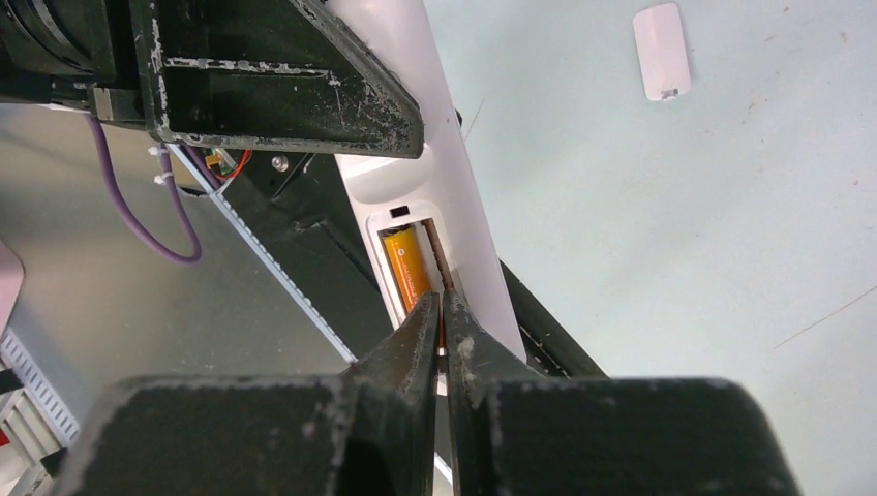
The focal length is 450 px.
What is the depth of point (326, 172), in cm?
37.5
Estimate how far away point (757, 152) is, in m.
0.278
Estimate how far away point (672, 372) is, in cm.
30.7
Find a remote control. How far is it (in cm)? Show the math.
Position in the image: (455, 196)
Edge pixels: (351, 202), (471, 167)
Apparent span = sqrt((471 - 351)^2 + (202 - 167)^2) = 125 px
Actual span: about 4.1 cm
Distance from the camera = focal length * actual span / apparent span = 450 * 4.1 / 125 = 14.8 cm
